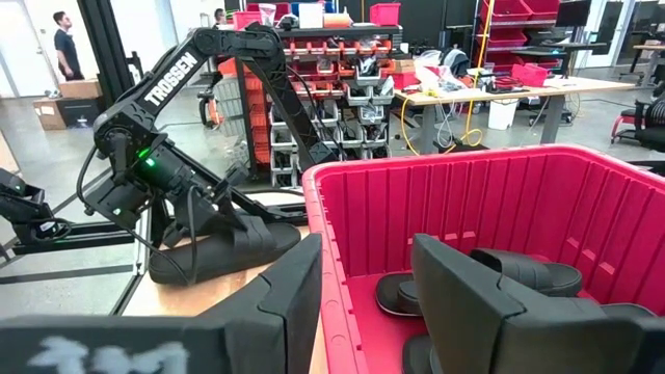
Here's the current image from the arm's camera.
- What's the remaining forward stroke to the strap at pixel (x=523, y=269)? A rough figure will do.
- The strap at pixel (x=523, y=269) lies ahead of the gripper tips, along the gripper axis, by 26 centimetres.
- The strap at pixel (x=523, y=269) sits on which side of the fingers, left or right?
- To bring the tool in line with the strap at pixel (x=523, y=269), nudge it right.
